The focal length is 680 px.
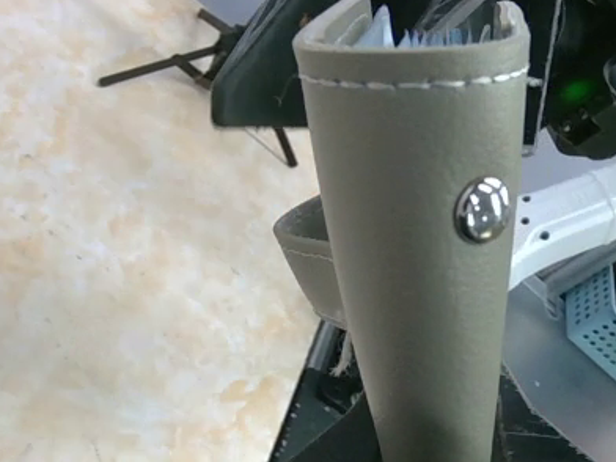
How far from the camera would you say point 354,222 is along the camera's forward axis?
0.071 m

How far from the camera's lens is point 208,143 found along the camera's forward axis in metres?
0.640

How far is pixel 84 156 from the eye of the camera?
546mm

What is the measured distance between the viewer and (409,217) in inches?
2.67

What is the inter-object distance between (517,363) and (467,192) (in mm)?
733

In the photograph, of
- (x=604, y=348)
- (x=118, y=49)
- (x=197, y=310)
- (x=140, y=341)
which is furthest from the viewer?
(x=604, y=348)

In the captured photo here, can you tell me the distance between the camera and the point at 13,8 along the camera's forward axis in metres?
0.590

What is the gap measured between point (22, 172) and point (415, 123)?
48.5 centimetres

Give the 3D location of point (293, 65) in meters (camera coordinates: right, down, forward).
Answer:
(-0.003, -0.051, 0.220)

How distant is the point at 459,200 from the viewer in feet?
0.220

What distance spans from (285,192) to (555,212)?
0.887ft

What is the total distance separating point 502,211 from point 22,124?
0.512m

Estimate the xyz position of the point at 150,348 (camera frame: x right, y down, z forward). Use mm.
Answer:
(-104, 80, 484)

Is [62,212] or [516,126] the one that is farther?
[62,212]

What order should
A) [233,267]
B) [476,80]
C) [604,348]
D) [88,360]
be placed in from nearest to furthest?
1. [476,80]
2. [88,360]
3. [233,267]
4. [604,348]

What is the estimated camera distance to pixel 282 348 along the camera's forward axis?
21.96 inches

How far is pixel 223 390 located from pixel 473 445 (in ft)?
1.434

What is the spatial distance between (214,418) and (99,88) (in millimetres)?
286

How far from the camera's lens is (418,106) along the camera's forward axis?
2.49 inches

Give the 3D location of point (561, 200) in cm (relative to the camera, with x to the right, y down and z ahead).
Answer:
(19.5, -2.5, 50.0)

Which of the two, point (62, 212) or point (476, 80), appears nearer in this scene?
point (476, 80)

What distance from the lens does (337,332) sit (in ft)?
1.956

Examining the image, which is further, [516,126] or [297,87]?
[297,87]
